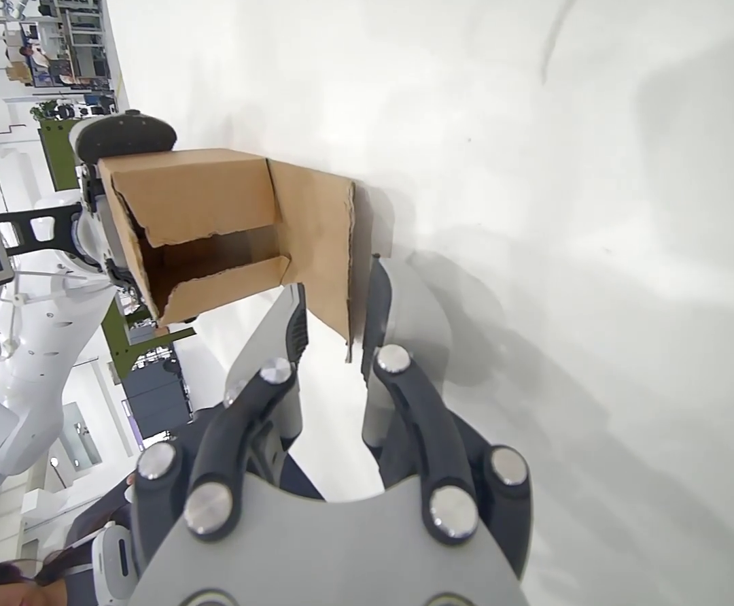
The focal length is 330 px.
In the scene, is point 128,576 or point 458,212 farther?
point 128,576

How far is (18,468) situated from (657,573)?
625mm

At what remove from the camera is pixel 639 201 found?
6.1 cm

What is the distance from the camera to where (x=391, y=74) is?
9.3 centimetres

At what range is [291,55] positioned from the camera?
0.13 m

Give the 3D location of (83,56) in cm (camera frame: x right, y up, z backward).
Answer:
(-375.6, 326.1, -358.8)

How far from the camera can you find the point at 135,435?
4.84m

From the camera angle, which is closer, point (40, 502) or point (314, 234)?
point (314, 234)

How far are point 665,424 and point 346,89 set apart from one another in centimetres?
13.1

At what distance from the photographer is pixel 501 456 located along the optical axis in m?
0.07

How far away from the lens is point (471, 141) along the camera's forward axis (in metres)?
0.08

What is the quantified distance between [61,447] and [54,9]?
611.7 centimetres

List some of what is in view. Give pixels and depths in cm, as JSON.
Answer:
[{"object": "carton", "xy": [191, 199], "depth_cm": 14.4}]

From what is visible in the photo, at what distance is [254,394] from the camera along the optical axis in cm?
7.7

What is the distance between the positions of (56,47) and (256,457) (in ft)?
20.94

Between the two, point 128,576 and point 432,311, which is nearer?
point 432,311

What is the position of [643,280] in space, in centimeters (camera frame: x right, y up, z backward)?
(5.5, 0.4, -6.5)

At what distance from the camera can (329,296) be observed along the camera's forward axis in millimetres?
154
